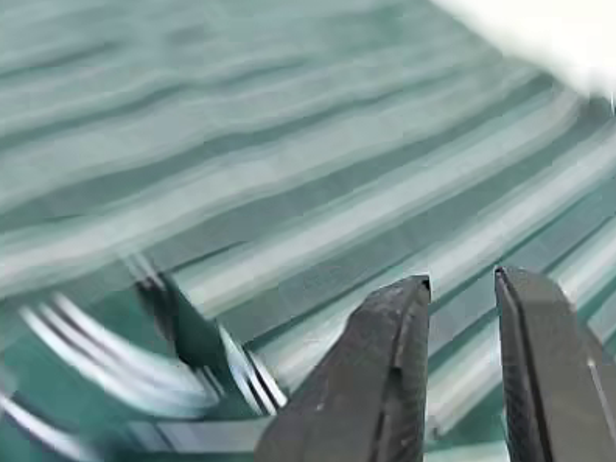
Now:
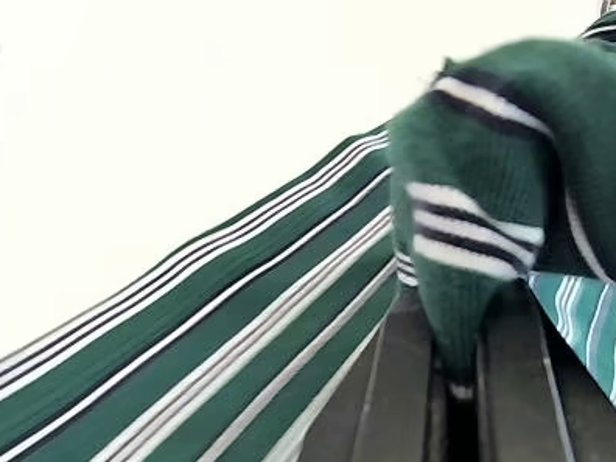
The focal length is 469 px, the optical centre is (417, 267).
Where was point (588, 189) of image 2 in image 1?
moved
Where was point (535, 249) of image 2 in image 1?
moved
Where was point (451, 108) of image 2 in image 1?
moved
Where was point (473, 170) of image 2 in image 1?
moved
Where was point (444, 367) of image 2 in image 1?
on the gripper
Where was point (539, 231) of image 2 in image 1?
moved
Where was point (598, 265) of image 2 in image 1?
moved
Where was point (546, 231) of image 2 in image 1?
moved
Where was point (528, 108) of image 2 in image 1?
moved
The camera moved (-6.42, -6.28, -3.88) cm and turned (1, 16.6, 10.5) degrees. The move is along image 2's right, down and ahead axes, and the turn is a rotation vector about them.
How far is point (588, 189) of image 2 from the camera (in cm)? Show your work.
Same point in image 1: it moved, so can't triangulate
Estimated depth ≈ 7.0 cm
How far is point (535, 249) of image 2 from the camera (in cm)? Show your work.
Same point in image 1: it moved, so can't triangulate
Estimated depth ≈ 7.2 cm
